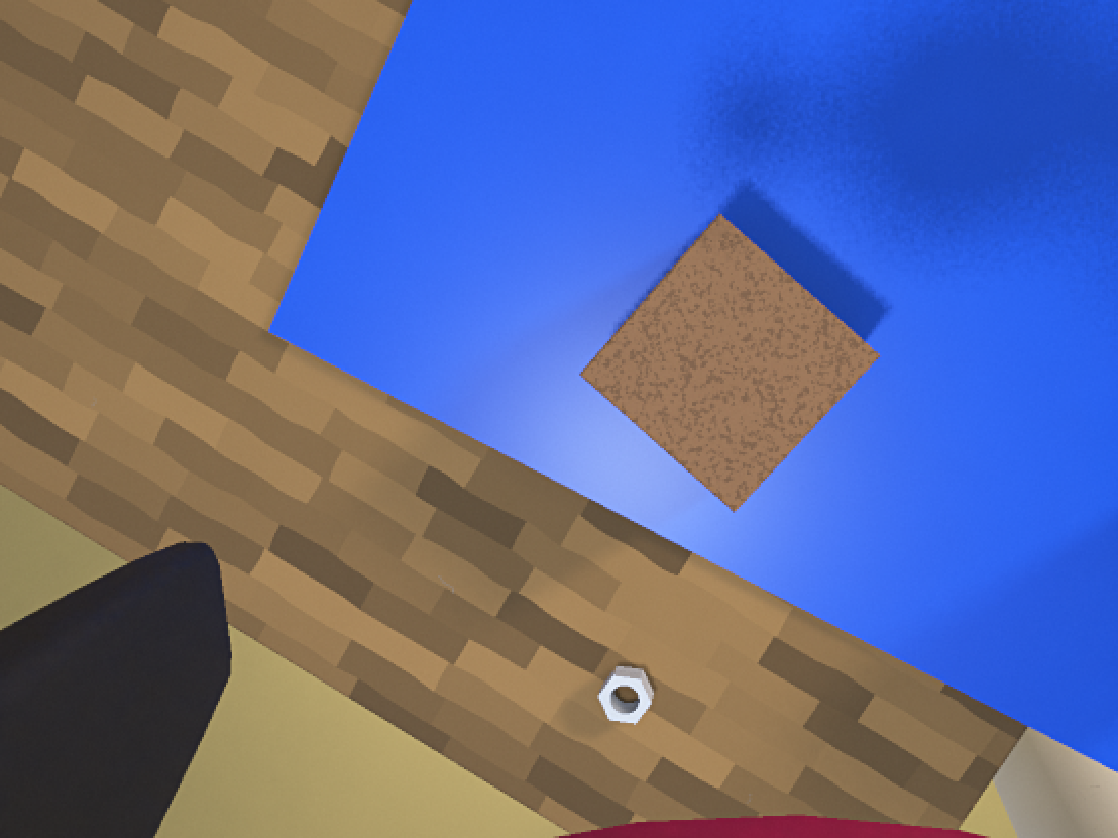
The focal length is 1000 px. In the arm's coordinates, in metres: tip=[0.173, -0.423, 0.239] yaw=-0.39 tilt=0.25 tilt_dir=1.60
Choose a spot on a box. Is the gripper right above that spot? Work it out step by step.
Box: pixel (729, 364)
Going straight down, the gripper lands at: (741, 371)
Offset right in the picture ~ -0.004 m
Offset up in the picture ~ 0.002 m
Picture right, in the arm's axes = (cos(yaw), sin(yaw)) = (cos(-0.39), sin(-0.39)) = (0.925, -0.380)
Picture up, in the arm's axes = (-sin(yaw), cos(yaw)) = (0.380, 0.925)
Move = offset right * picture right + offset up * picture up = -0.004 * (0.925, -0.380) + 0.002 * (0.380, 0.925) = (-0.003, 0.003) m
Target = tip + move = (0.173, -0.423) + (-0.003, 0.003) = (0.170, -0.420) m
Distance to move = sqrt((-0.003)**2 + 0.003**2) = 0.004 m
Lined up (within 0.02 m)? 0.004 < 0.02, so yes
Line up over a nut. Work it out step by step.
Nut: pixel (620, 707)
Going straight down, the gripper lands at: (741, 371)
Offset right in the picture ~ -0.046 m
Offset up in the picture ~ -0.150 m
Picture right, in the arm's axes = (cos(yaw), sin(yaw)) = (cos(-0.39), sin(-0.39)) = (0.925, -0.380)
Picture up, in the arm's axes = (-sin(yaw), cos(yaw)) = (0.380, 0.925)
Move = offset right * picture right + offset up * picture up = -0.046 * (0.925, -0.380) + (-0.150) * (0.380, 0.925) = (-0.100, -0.121) m
Target = tip + move = (0.173, -0.423) + (-0.100, -0.121) = (0.073, -0.544) m
Distance to move = sqrt((-0.100)**2 + (-0.121)**2) = 0.157 m
Lined up to begin with (within 0.02 m)? 0.157 >= 0.02, so no
